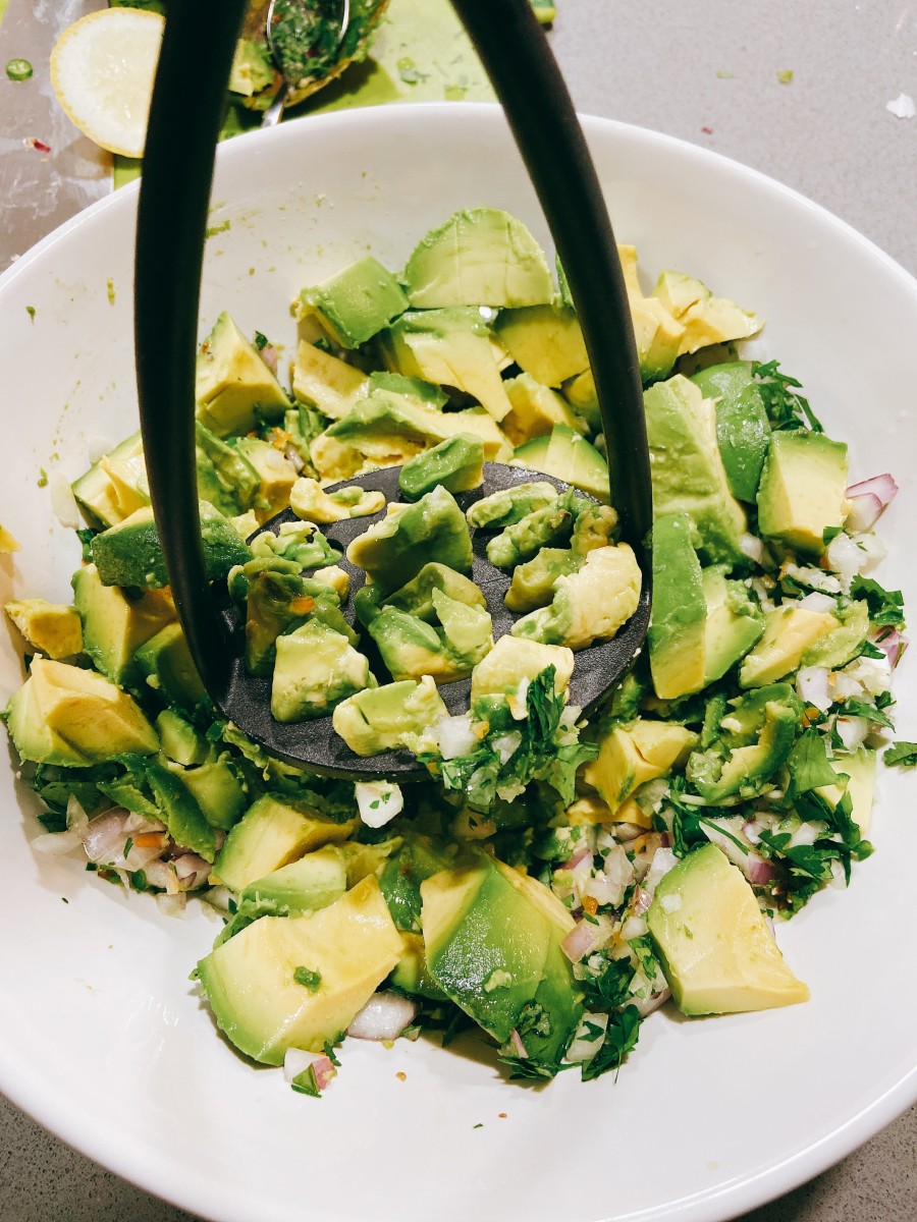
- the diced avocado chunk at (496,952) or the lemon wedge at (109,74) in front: The diced avocado chunk.
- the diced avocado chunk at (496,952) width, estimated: 3.0 centimetres.
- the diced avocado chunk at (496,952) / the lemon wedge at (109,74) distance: 30.4 centimetres.
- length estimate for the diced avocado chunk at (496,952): 4.5 centimetres.
